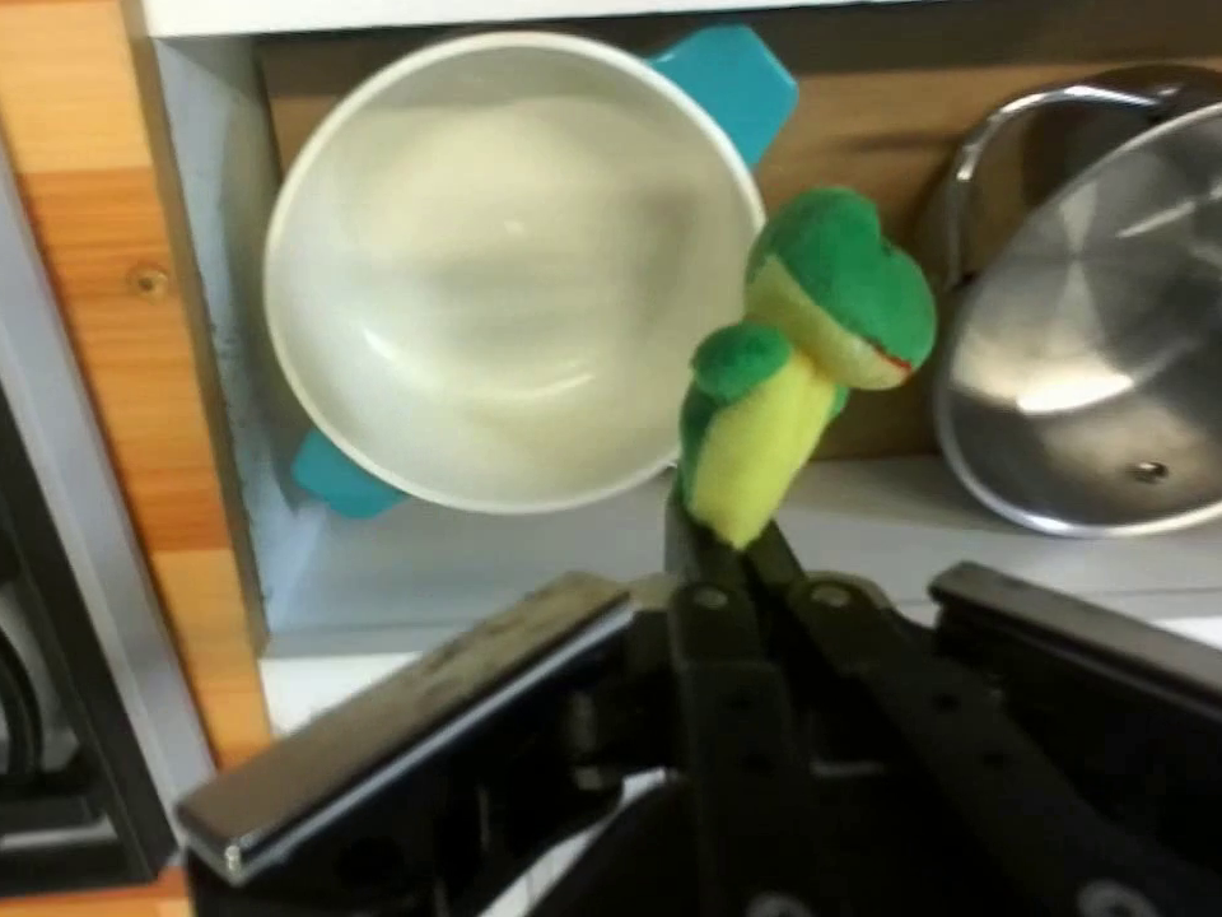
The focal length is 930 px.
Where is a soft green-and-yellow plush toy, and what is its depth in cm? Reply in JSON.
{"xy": [754, 422], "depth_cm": 14.1}
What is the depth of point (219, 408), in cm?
22.4
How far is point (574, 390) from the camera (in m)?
0.277
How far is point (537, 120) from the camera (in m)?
0.240
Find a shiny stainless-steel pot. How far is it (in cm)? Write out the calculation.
Location: (1161, 380)
Opposite edges: (1162, 91), (1162, 530)
Size in pixels = 530 - 91 = 439 px
Real size ~ 12.2 cm
Distance from the camera = focal length * real size / size in pixels = 930 * 12.2 / 439 = 25.8 cm
